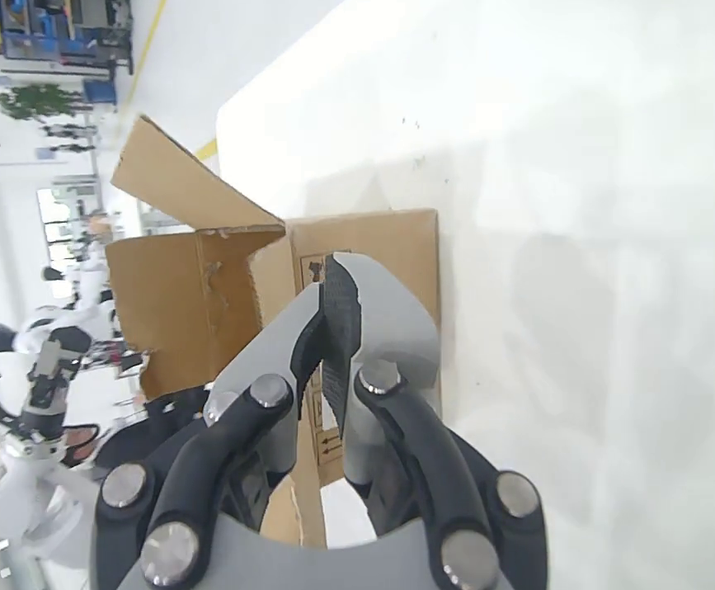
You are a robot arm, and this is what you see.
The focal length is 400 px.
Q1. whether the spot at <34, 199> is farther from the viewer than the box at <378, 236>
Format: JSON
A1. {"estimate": true}

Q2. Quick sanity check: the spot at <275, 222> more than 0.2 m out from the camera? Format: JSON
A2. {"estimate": true}

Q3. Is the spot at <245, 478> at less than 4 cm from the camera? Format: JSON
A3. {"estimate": false}

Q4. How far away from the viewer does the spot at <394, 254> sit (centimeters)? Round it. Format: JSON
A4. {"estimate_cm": 36}

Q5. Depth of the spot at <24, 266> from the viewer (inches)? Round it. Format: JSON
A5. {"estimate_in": 245}

